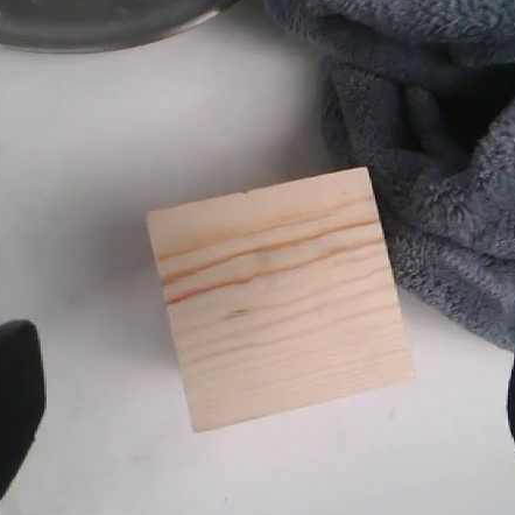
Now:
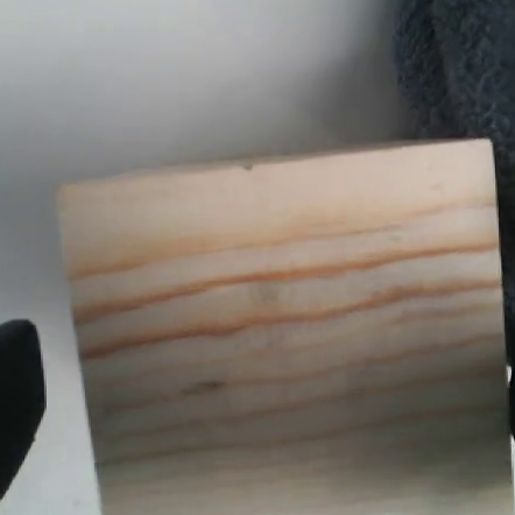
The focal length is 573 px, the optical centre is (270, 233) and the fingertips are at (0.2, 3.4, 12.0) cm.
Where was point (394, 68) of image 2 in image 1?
[322, 137]
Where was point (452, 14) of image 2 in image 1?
[351, 105]
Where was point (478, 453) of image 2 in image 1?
[389, 332]
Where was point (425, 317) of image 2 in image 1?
[349, 261]
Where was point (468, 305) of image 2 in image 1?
[369, 253]
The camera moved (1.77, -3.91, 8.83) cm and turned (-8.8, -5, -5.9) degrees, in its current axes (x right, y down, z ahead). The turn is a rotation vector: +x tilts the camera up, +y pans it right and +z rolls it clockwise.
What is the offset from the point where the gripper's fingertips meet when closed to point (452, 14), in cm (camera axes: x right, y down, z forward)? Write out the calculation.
Match in image 1: (351, 105)
Lens distortion: too large to triangulate
Depth by eye ≈ 13.8 cm
Right of the camera = (x − centre x) × depth / focal length = (452 − 270) × 13.8 / 573 = 4.4 cm
Down from the camera = (y − centre y) × depth / focal length = (14 − 233) × 13.8 / 573 = -5.3 cm
Offset = (right, down, depth) − fingertips = (4.4, -5.3, 13.8) − (0.2, 3.4, 12.0) = (4.2, -8.7, 1.8) cm
Would closing now pinch that exact spot? no
